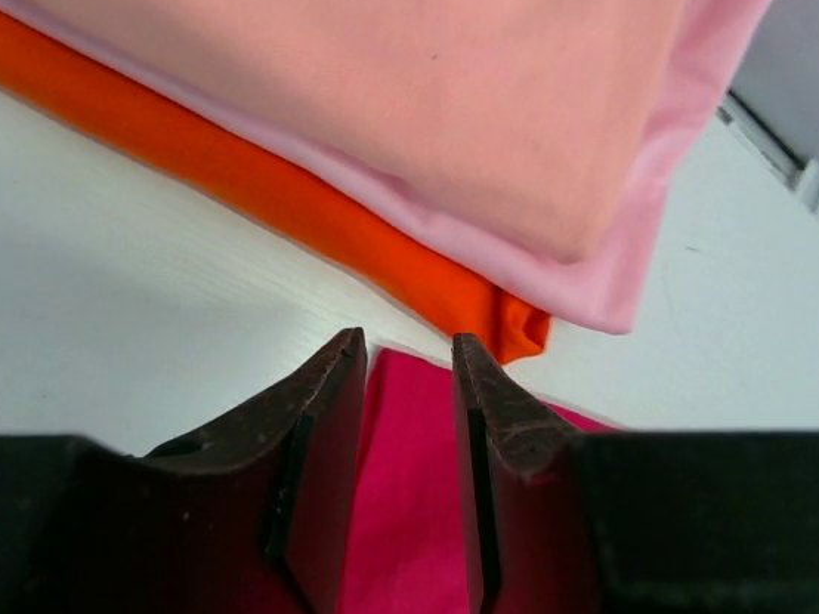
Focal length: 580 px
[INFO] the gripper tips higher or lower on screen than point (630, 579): higher
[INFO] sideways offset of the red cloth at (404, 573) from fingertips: left by 0.4 centimeters
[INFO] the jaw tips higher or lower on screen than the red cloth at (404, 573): higher
